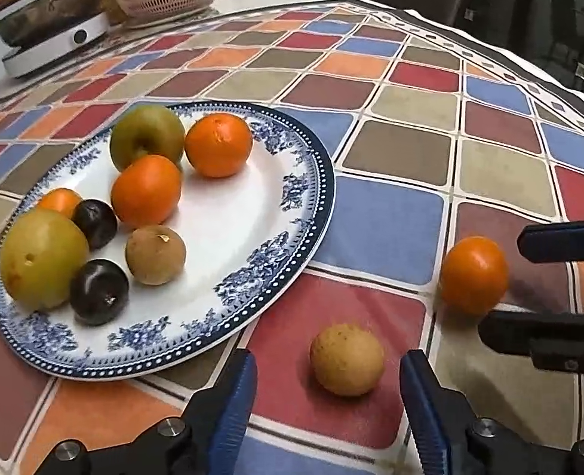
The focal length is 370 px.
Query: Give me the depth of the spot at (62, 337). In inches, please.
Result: around 5.4 inches
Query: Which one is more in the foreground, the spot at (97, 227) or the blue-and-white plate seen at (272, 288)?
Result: the blue-and-white plate seen at (272, 288)
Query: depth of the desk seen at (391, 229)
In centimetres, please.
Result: around 18.0 centimetres
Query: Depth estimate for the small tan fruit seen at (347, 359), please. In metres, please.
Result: around 0.114 metres
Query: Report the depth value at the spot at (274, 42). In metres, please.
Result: around 0.413 metres
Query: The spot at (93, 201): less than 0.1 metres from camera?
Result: nope
